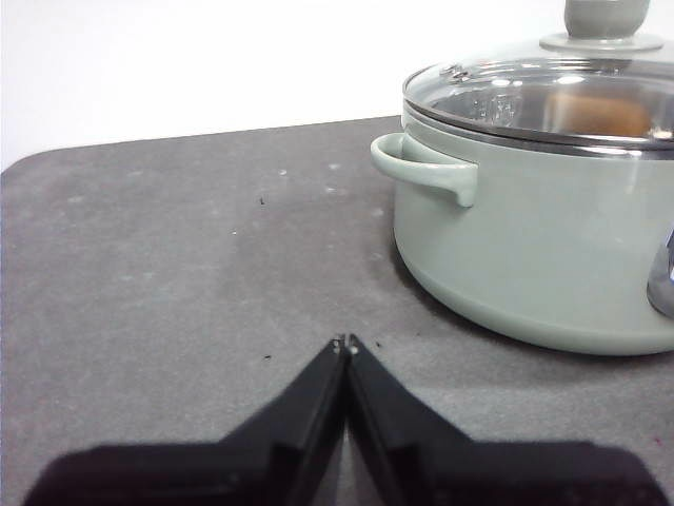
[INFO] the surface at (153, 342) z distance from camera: 32.3 centimetres
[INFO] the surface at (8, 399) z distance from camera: 28.5 centimetres
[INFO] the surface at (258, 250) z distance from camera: 42.1 centimetres
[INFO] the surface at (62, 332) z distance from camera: 33.5 centimetres
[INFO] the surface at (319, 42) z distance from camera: 71.3 centimetres
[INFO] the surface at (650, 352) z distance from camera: 26.5 centimetres
